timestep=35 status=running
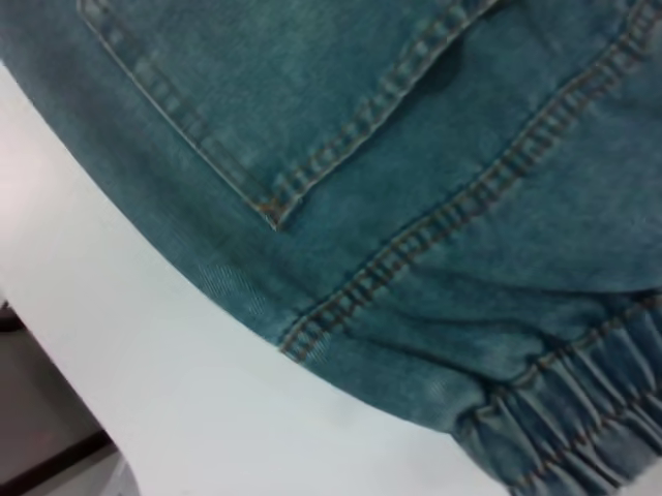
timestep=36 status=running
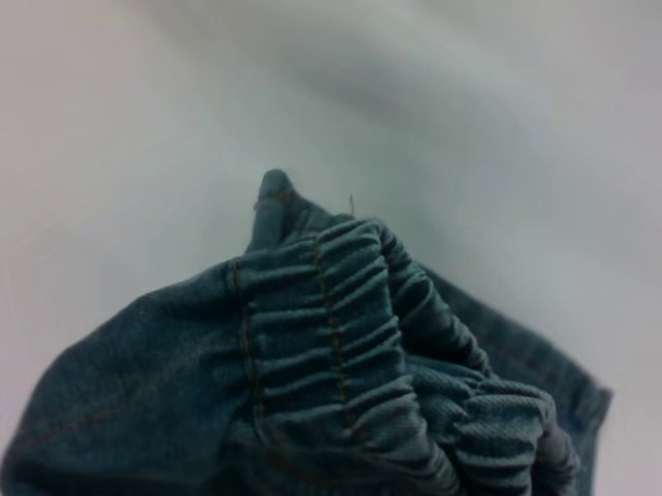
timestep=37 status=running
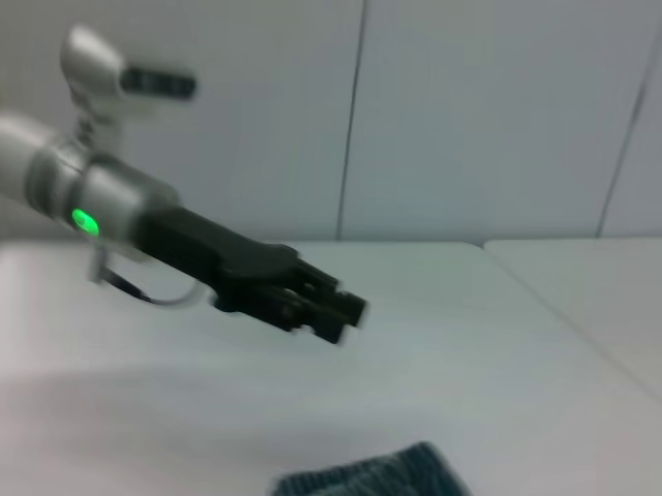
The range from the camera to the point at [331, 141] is 79.2 cm.
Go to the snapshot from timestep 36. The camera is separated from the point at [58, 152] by 27.6 cm.
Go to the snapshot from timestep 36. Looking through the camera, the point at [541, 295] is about 34.1 cm away.
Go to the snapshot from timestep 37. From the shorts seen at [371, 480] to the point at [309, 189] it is 45.4 cm.
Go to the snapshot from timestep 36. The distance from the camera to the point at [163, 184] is 28.8 cm.
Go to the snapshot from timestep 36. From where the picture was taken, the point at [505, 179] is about 36.6 cm away.
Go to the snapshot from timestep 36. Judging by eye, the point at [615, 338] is 34.9 cm from the camera.
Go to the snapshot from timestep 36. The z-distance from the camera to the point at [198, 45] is 32.4 cm.
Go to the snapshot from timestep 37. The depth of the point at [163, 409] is 49.8 cm.
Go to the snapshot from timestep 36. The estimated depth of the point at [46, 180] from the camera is 26.9 cm.
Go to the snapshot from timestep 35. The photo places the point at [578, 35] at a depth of 20.1 cm.
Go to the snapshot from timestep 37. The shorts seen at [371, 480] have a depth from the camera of 43.5 cm.
